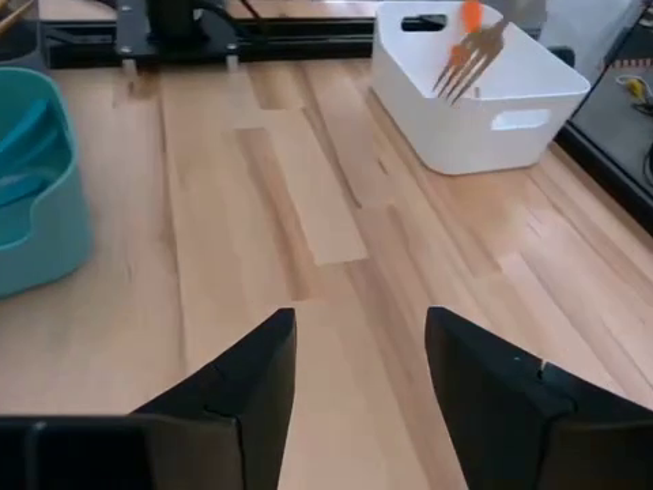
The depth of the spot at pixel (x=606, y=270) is 345 mm.
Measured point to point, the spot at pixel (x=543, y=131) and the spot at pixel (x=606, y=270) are 131 mm apart.
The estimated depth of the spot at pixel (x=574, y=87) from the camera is 387 mm.
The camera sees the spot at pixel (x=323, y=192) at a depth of 369 mm.
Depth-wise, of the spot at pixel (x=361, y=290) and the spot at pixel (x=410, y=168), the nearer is the spot at pixel (x=361, y=290).
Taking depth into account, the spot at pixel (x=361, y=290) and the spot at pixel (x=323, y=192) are 103 mm apart.
